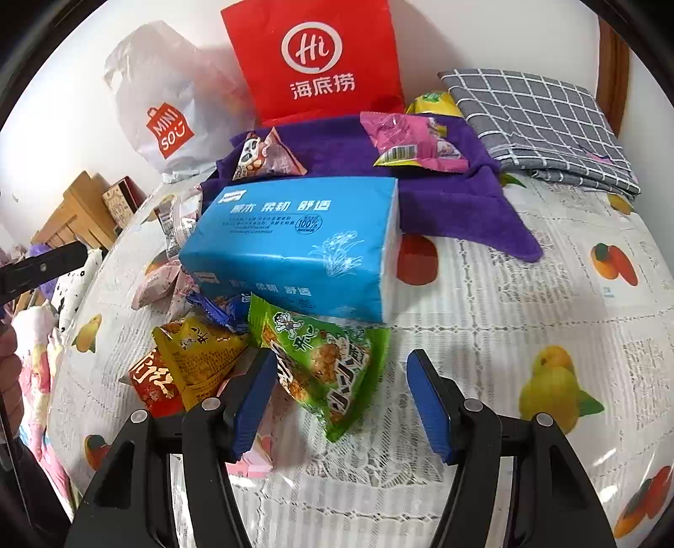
Question: The spot at column 428, row 73 or the yellow packet located at column 197, row 358, which one's closer? Return JSON.
Answer: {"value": "yellow packet located at column 197, row 358"}

Question: In this image, which is closer: the spot at column 228, row 207 or the spot at column 521, row 374? Return JSON.
Answer: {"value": "spot at column 521, row 374"}

Question: Could you check which is nearer to the camera, the spot at column 163, row 135 or the spot at column 360, row 405? Return JSON.
Answer: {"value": "spot at column 360, row 405"}

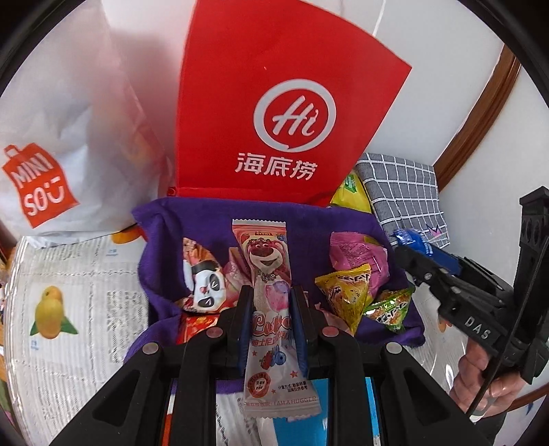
Question: The spot at column 397, row 274 or the purple cloth located at column 164, row 240, which one's closer? Return JSON.
Answer: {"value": "purple cloth located at column 164, row 240"}

Question: In this image, which is closer: the pink bear-print snack bar located at column 271, row 308 or the spot at column 381, row 324? Return JSON.
Answer: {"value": "pink bear-print snack bar located at column 271, row 308"}

Question: Could you check which is nearer to the camera, the spot at column 306, row 264 or the spot at column 206, row 155? Return JSON.
Answer: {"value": "spot at column 206, row 155"}

